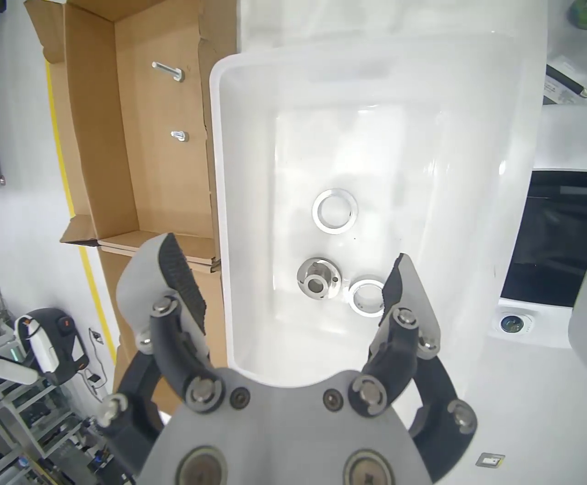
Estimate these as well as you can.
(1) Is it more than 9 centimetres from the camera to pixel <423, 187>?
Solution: yes
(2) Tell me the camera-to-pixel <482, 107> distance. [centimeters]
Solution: About 18.1 centimetres from the camera.
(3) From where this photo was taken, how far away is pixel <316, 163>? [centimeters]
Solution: It's 24.2 centimetres away.
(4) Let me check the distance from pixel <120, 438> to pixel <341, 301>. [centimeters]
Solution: Around 25.1 centimetres.
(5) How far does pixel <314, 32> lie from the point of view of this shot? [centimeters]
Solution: 20.7 centimetres, roughly.
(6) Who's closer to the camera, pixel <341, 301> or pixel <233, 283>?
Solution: Pixel <233, 283>.
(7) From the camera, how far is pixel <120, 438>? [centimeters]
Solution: The camera is 5.6 centimetres from pixel <120, 438>.
